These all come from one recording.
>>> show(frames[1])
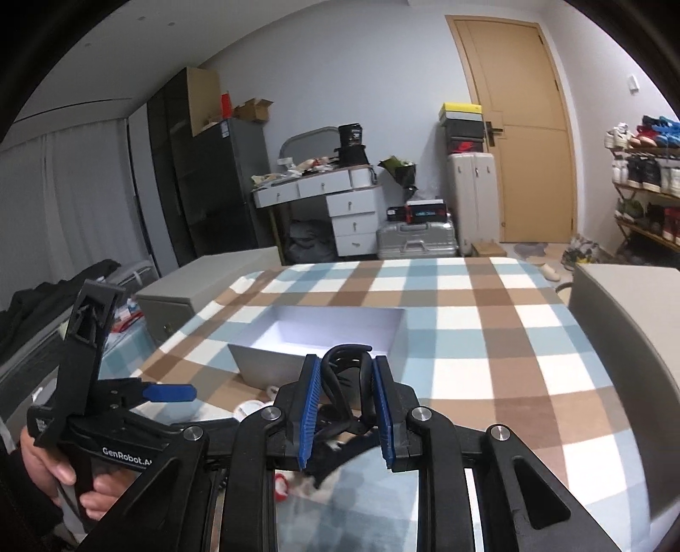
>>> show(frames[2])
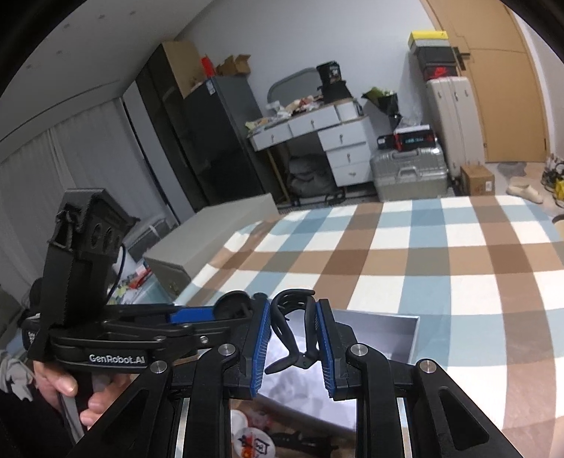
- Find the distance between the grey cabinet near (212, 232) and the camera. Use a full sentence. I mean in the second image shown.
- The distance between the lens and the grey cabinet near (212, 232) is 0.605m.
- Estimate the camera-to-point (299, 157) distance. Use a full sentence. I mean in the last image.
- Point (299, 157) sits 2.098m from the camera.
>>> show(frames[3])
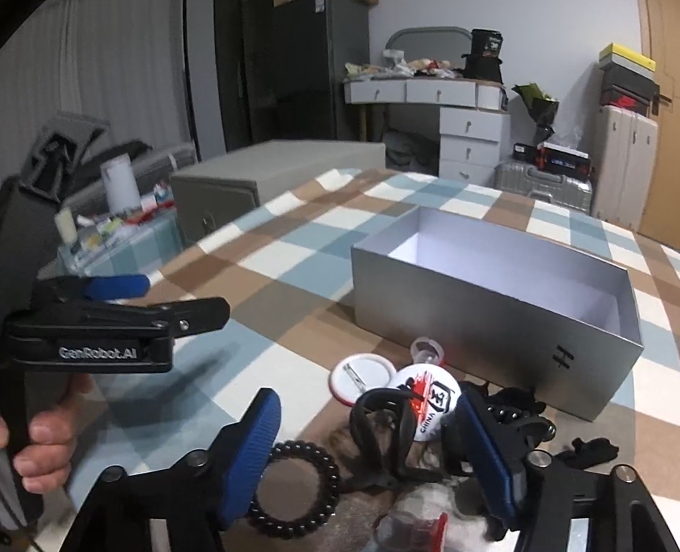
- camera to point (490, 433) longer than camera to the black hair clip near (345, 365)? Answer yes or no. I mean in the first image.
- No.
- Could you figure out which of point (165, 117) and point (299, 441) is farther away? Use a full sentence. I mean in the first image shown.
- Of point (165, 117) and point (299, 441), the more distant from the viewpoint is point (165, 117).
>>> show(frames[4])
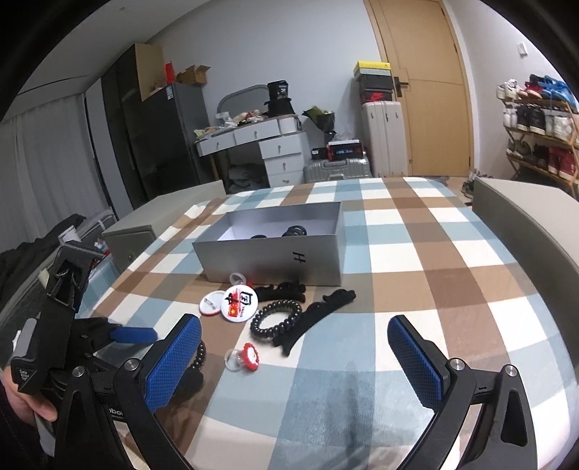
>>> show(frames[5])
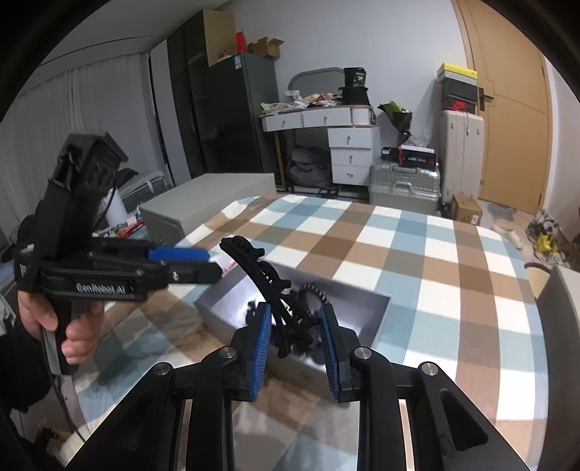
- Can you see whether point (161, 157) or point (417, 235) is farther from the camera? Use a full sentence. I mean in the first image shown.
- Between point (161, 157) and point (417, 235), the one lying at greater depth is point (161, 157).
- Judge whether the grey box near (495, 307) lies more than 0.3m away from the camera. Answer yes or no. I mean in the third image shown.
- No.
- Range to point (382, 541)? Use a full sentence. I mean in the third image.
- Seen from the camera, point (382, 541) lies at a depth of 0.104m.
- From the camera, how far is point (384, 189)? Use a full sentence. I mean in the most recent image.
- Looking through the camera, point (384, 189) is about 1.334m away.
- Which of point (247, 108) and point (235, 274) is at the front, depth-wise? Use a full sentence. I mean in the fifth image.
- Of the two, point (247, 108) and point (235, 274), the one nearest the camera is point (235, 274).
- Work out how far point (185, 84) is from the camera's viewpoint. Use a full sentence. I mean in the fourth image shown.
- From the lens, point (185, 84) is about 1.564m away.
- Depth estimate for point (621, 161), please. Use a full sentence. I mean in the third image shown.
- The camera sees point (621, 161) at a depth of 0.997m.
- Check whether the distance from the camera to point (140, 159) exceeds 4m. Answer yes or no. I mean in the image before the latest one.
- No.
